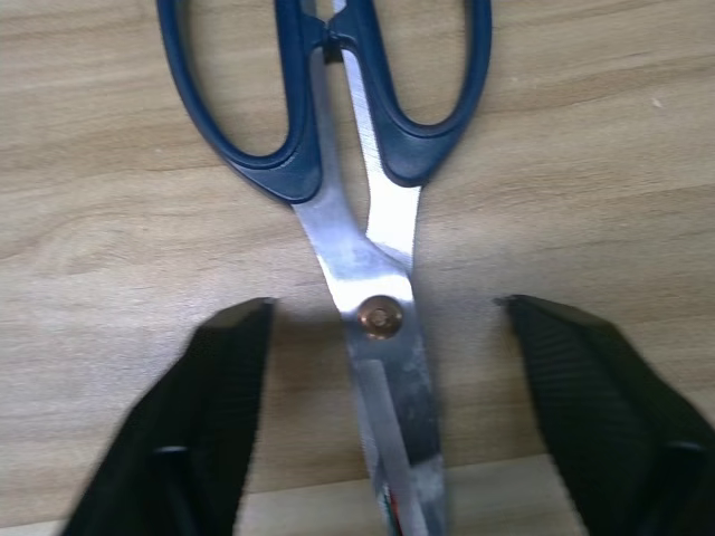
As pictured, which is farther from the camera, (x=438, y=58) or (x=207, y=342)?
(x=438, y=58)

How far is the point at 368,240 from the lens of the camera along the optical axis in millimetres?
108

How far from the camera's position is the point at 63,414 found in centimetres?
11.1

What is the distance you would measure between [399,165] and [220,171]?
0.154 feet

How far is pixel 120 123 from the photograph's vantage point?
0.12 metres

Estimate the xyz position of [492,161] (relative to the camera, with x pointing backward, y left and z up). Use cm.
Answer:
(-11.4, -3.5, 2.8)

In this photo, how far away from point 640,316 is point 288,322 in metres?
0.09

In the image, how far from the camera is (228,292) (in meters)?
0.11

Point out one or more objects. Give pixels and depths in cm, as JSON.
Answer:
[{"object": "scissors", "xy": [359, 222], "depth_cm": 11.1}]

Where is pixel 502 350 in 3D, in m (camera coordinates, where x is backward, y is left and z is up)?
(-0.108, -0.035, -0.020)

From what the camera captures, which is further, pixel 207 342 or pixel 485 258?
pixel 485 258

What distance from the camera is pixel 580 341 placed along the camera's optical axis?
76 millimetres

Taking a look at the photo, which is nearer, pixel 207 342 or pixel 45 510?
pixel 207 342

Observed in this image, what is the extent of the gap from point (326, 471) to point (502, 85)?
0.11 meters

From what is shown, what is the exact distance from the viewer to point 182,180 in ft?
0.38

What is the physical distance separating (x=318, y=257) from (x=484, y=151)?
0.05 m

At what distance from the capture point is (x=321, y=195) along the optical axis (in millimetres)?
108

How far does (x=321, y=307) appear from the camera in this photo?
110mm
